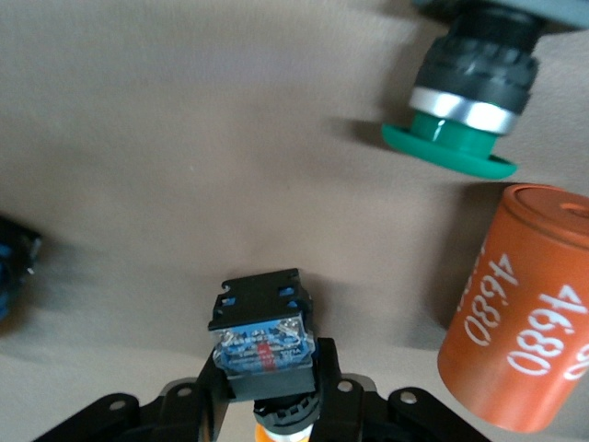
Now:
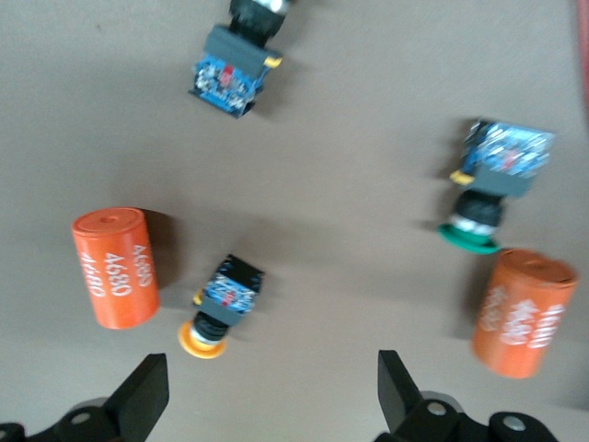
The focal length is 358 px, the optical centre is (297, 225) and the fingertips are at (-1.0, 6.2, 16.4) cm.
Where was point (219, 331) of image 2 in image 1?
out of view
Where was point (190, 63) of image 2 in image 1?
out of view
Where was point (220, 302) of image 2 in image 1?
out of view
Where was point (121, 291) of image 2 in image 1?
out of view
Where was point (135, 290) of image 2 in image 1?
out of view
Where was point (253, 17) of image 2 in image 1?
out of view
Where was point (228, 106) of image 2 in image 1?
out of view
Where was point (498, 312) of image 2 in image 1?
[496, 311]
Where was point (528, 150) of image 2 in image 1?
out of view
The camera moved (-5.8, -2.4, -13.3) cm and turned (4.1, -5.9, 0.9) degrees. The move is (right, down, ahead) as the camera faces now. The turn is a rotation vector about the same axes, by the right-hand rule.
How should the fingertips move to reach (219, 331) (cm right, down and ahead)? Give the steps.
In image 1: out of view, so can't triangulate
Depth by eye ≈ 27.6 cm
Right of the camera = (x - centre x) * depth / focal length = (219 - 297) * 27.6 / 358 = -6.0 cm
Down from the camera = (y - centre y) * depth / focal length = (331 - 225) * 27.6 / 358 = 8.2 cm
Offset = (right, down, depth) - fingertips = (-6.0, 8.2, 27.6) - (-1.0, 6.2, 16.4) = (-5.0, 2.0, 11.2) cm
Between the fingers? no
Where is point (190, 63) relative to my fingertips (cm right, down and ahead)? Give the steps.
In image 1: out of view, so can't triangulate
Depth by eye ≈ 22.3 cm
Right of the camera = (x - centre x) * depth / focal length = (190 - 297) * 22.3 / 358 = -6.7 cm
Down from the camera = (y - centre y) * depth / focal length = (63 - 225) * 22.3 / 358 = -10.1 cm
Offset = (right, down, depth) - fingertips = (-6.7, -10.1, 22.3) - (-1.0, 6.2, 16.4) = (-5.7, -16.3, 5.9) cm
Between the fingers? no
